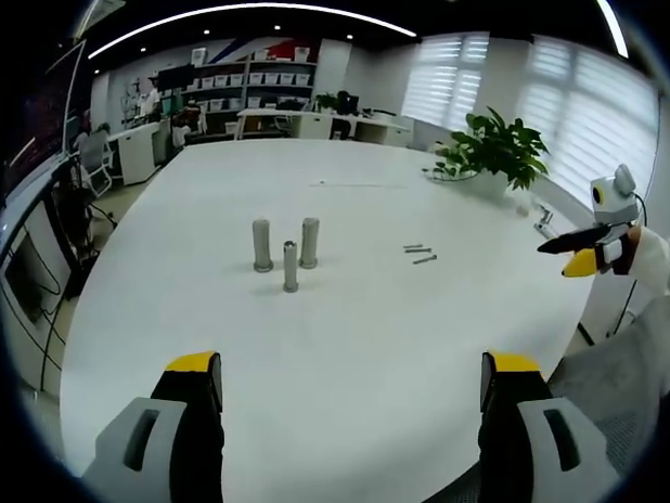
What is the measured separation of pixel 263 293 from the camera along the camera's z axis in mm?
256

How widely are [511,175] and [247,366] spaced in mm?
906

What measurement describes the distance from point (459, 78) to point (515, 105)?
42.54 inches

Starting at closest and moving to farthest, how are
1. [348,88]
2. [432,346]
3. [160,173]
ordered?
[432,346] < [160,173] < [348,88]

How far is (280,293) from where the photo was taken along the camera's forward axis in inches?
10.23

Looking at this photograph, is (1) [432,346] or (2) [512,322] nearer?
(1) [432,346]

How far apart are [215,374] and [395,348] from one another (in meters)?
0.185

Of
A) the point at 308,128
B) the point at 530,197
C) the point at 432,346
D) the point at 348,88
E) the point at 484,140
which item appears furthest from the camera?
the point at 348,88

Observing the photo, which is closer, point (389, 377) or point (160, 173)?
point (389, 377)

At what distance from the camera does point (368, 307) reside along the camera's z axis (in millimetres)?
260

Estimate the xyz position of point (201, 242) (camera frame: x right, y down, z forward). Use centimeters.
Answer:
(-20.6, -1.5, 31.1)

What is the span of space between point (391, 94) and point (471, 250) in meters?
4.606

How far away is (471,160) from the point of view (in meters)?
0.696

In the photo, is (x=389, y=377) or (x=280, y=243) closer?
(x=389, y=377)

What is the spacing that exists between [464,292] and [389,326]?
146mm

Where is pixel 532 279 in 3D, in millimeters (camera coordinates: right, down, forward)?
(420, 57, 353)

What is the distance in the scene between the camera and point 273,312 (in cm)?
23.6

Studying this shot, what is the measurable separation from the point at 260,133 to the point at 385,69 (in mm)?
3002

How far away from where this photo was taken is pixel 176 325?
19.6 centimetres

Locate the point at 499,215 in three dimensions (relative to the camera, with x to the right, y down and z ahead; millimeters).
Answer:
(541, -124, 613)

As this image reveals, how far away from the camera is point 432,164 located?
1.005m

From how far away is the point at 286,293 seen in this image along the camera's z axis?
26.1cm

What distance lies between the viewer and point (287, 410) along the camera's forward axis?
0.155m
